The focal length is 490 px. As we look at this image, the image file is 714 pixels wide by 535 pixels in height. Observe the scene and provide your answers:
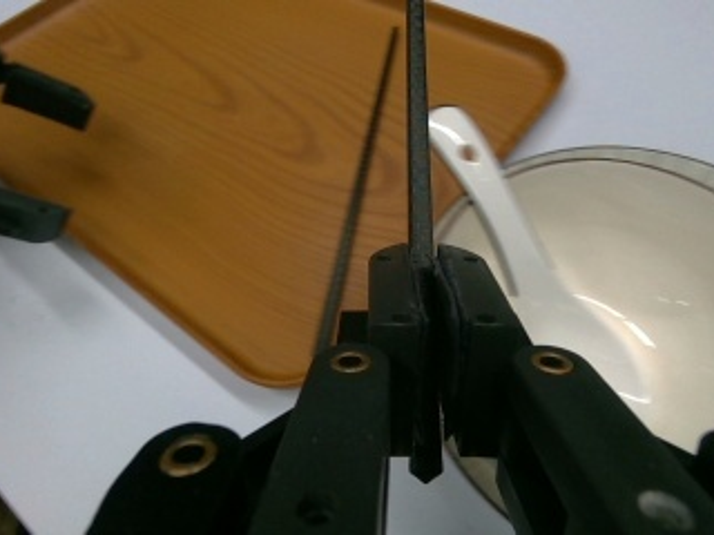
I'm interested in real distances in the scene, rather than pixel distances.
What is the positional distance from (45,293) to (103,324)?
4.1cm

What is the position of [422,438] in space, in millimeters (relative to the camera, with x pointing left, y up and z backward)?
(-12, -31, -87)

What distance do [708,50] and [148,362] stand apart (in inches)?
14.60

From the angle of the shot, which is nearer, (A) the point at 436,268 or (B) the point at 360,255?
(A) the point at 436,268

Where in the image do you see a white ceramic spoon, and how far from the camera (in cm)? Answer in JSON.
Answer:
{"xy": [489, 201], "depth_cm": 16.0}

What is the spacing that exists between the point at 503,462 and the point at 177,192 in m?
0.246

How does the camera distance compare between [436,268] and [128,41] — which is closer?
[436,268]

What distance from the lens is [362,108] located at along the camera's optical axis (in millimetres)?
293

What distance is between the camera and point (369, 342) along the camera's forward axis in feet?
0.253

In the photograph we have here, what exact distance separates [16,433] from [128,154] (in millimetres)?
161

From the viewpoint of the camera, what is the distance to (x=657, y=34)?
11.96 inches

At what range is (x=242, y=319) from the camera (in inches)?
9.07

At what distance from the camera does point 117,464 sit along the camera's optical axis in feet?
0.679

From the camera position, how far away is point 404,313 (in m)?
0.079

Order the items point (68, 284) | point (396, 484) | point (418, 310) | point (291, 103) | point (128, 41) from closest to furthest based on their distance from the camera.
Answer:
point (418, 310)
point (396, 484)
point (68, 284)
point (291, 103)
point (128, 41)

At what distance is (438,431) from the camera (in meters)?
0.087

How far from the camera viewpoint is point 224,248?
0.253 meters

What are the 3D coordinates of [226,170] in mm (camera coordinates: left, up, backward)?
(74, 55, -280)
